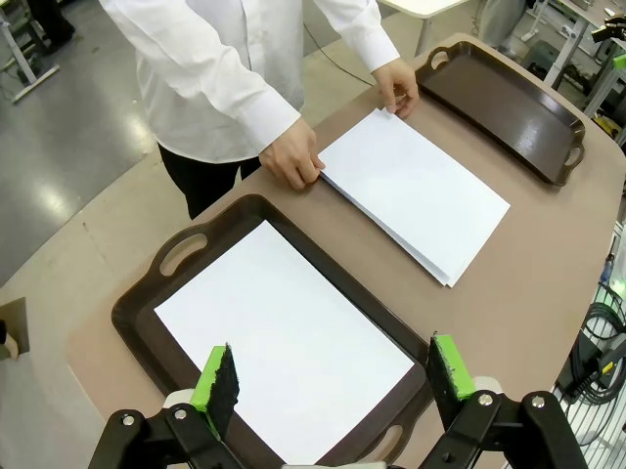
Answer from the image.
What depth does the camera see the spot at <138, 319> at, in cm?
45.1

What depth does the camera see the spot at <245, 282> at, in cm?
48.3

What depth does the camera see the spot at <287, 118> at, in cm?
45.7

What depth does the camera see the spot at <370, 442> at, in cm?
40.4

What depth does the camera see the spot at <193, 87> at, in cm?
42.7

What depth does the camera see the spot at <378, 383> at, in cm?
43.6

